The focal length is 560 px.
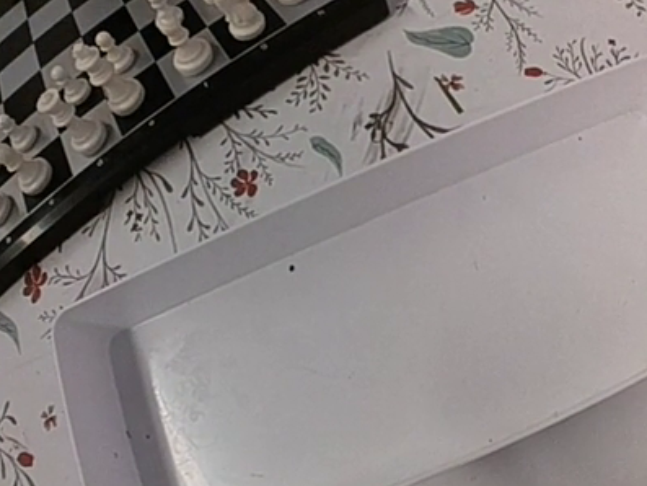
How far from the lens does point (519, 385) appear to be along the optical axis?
18.3cm

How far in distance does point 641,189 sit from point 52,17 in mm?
347

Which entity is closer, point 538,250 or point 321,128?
point 538,250

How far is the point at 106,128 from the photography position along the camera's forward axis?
10.14 inches

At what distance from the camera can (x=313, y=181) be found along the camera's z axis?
9.32 inches

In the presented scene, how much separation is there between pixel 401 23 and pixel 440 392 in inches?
6.87

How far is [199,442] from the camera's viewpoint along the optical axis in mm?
206

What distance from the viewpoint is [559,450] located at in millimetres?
171

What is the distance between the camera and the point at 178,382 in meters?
0.217

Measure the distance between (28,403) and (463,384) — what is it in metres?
0.200

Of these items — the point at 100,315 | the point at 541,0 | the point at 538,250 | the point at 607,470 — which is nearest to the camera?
the point at 607,470

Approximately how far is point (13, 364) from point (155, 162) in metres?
0.124

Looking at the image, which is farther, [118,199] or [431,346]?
[118,199]

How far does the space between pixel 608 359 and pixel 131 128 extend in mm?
230

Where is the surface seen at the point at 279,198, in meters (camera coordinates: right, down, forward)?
(-0.019, -0.019, 0.238)

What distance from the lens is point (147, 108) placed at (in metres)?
0.255

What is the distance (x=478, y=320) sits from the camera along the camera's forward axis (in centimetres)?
19.5

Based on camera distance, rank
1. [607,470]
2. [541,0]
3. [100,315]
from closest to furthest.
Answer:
[607,470] → [100,315] → [541,0]

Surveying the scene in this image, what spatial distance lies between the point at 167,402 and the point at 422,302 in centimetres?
11.1

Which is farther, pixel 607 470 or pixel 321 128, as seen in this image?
pixel 321 128

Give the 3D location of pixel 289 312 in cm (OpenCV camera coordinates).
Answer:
(-1.3, 2.7, 21.5)

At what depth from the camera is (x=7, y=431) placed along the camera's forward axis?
0.764ft

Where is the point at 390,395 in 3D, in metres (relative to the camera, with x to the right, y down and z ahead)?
(0.024, 0.055, 0.194)
